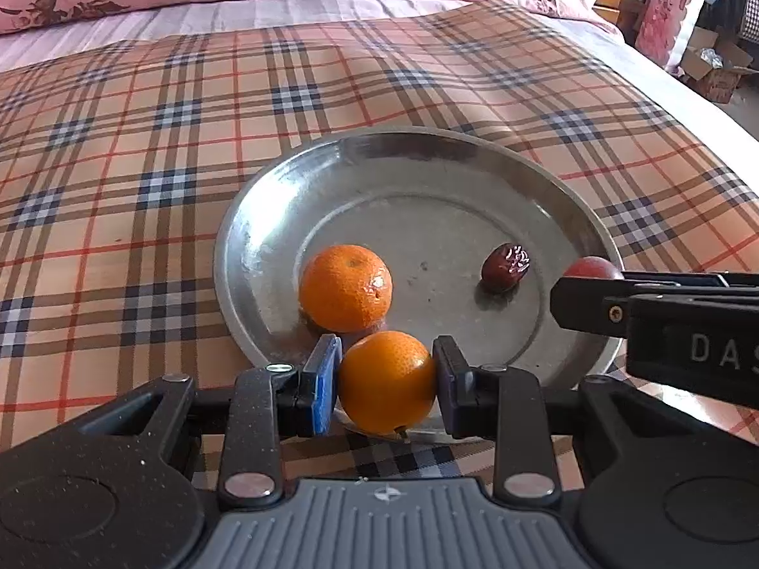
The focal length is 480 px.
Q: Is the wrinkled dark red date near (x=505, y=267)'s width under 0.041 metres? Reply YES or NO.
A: YES
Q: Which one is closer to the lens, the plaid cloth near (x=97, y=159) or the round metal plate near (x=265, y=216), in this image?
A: round metal plate
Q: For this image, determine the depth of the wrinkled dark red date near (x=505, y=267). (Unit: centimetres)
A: 24.5
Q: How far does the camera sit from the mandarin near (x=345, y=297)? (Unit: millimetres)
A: 208
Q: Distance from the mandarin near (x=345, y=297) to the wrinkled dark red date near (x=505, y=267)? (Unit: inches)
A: 3.5
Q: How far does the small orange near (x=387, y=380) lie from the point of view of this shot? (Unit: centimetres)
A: 12.6
